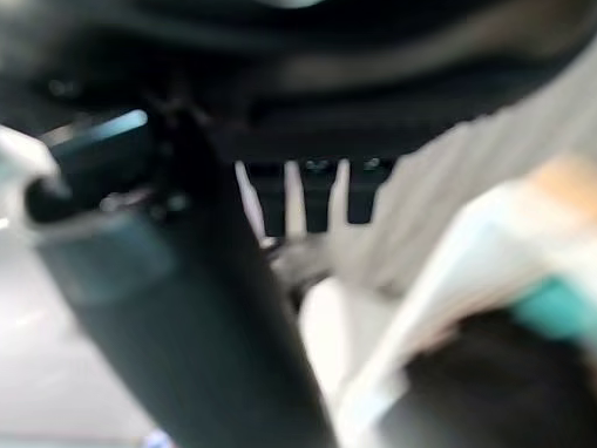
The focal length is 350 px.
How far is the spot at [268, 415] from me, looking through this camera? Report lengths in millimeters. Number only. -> 63
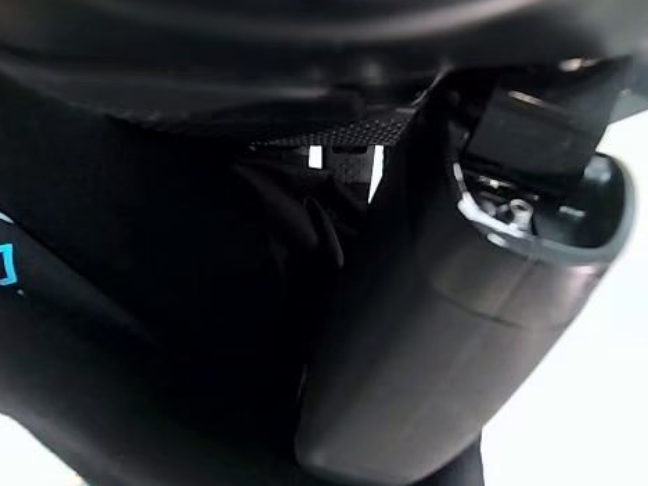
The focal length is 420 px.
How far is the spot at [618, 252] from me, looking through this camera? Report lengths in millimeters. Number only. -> 55
